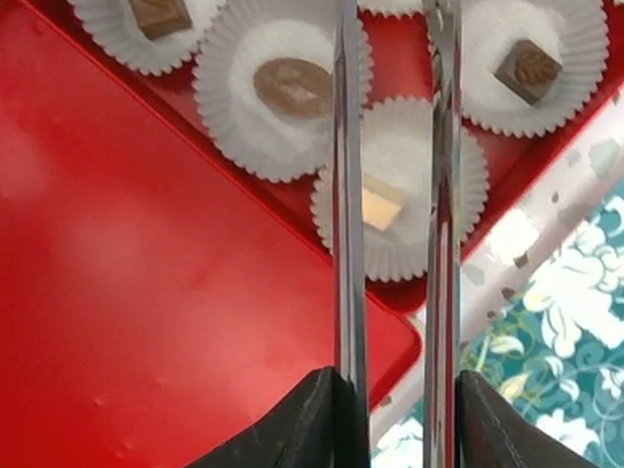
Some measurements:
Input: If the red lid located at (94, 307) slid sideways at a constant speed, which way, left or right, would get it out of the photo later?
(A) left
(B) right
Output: (B)
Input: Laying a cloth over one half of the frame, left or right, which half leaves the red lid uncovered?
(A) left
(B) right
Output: (B)
